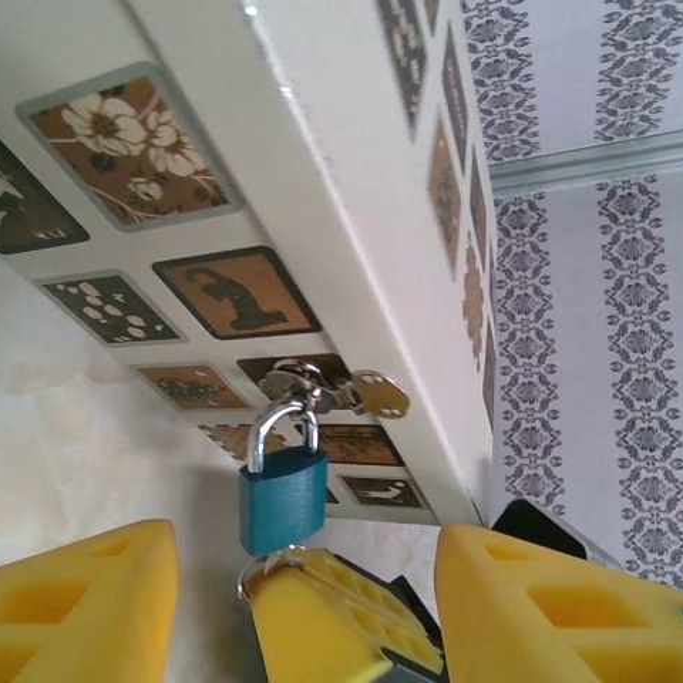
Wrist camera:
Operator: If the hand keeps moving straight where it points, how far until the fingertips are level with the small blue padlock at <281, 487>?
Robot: That'd be 4 cm.
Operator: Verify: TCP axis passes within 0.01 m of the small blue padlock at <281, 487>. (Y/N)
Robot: N
